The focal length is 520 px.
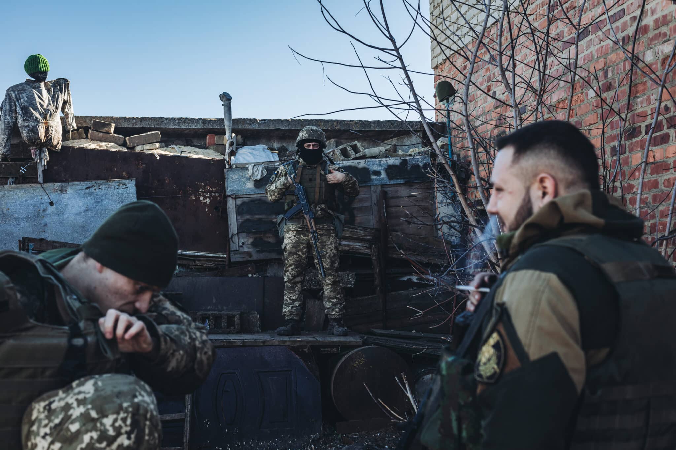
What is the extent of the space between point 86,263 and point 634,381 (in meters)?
1.77

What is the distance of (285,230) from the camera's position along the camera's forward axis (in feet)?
19.1

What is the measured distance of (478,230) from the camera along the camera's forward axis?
326 centimetres

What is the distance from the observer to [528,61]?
498 centimetres

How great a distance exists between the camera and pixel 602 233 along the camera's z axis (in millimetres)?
1342

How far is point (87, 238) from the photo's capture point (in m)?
6.57

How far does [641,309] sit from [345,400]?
4091 millimetres

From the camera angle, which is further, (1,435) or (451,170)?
(451,170)

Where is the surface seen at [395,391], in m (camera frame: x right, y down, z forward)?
(0.57, 1.64, 5.09)

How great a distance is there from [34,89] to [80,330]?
19.5 ft

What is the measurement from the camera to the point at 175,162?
269 inches

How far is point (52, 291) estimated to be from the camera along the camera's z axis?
1.72m

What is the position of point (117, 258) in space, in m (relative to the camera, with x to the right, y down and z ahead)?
(-0.78, 0.12, 1.83)

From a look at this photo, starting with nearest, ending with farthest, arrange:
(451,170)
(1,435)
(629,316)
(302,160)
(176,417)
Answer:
1. (629,316)
2. (1,435)
3. (451,170)
4. (176,417)
5. (302,160)

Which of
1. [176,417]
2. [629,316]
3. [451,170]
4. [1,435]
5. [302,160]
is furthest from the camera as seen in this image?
[302,160]

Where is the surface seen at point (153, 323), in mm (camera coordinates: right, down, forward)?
(-656, 351, 1845)

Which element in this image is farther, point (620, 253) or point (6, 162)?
point (6, 162)

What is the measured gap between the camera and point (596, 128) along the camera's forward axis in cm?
405

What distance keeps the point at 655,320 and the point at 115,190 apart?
6.45 m

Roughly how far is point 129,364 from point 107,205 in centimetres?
516

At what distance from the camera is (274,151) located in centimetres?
785

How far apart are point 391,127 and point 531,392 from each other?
23.5 ft

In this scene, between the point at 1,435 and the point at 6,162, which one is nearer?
the point at 1,435
